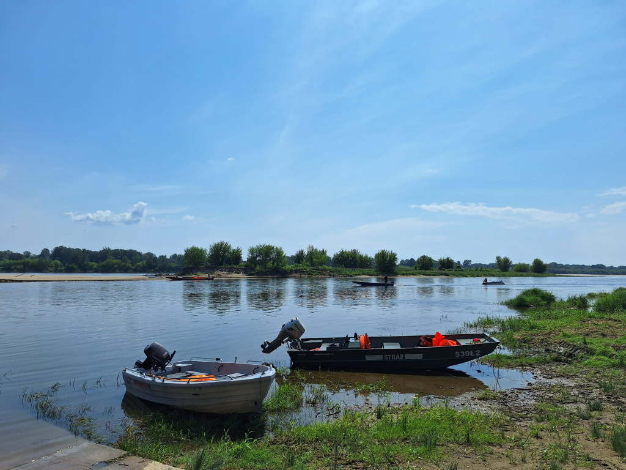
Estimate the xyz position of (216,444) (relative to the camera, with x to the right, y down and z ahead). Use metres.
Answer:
(-2.14, 4.66, 8.39)

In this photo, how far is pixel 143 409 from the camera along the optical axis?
1102 cm

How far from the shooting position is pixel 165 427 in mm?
9219

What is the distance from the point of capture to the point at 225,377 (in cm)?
1040

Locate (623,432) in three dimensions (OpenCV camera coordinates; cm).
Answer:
(583, 372, 708)

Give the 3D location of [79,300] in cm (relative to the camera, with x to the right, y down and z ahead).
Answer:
(-2711, 755, 4369)

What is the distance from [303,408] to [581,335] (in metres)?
14.6

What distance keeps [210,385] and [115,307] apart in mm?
31749

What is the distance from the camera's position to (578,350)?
1545cm

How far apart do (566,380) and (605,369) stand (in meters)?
1.74

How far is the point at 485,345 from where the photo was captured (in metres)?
14.5

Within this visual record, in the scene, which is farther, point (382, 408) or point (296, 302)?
point (296, 302)

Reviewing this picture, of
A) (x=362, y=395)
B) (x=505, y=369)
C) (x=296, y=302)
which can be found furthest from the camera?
(x=296, y=302)

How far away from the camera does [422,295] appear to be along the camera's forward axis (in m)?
53.8

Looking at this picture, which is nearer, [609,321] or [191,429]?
[191,429]

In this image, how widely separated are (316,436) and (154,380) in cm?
513

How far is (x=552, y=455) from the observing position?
21.8 feet

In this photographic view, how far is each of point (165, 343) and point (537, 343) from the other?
1887cm

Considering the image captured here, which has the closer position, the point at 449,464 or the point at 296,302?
the point at 449,464

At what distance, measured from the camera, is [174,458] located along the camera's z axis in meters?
7.51

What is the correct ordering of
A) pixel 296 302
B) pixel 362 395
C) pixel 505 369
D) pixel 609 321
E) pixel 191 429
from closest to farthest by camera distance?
pixel 191 429 → pixel 362 395 → pixel 505 369 → pixel 609 321 → pixel 296 302

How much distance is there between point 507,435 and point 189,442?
6944mm

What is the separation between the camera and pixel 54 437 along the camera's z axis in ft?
30.1
